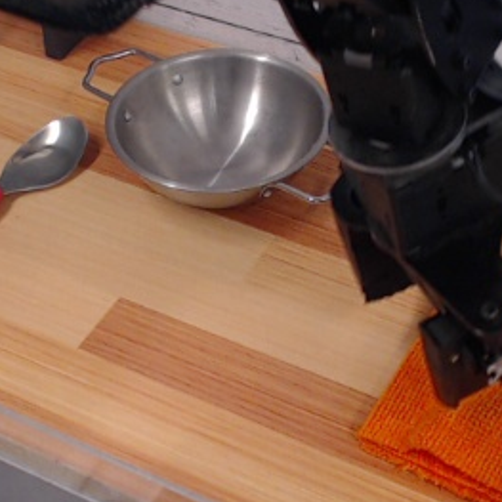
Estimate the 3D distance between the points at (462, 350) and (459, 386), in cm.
2.0
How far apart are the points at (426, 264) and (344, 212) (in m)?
0.052
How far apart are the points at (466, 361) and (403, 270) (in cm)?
7.3
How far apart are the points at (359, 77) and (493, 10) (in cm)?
4.3
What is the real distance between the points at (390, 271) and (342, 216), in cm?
3.8
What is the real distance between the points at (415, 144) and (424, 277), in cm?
4.9
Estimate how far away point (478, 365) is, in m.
0.366
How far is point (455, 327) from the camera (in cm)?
35.5
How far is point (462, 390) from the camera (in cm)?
37.6
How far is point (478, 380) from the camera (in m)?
0.390
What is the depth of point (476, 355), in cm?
35.8
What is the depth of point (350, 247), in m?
0.413
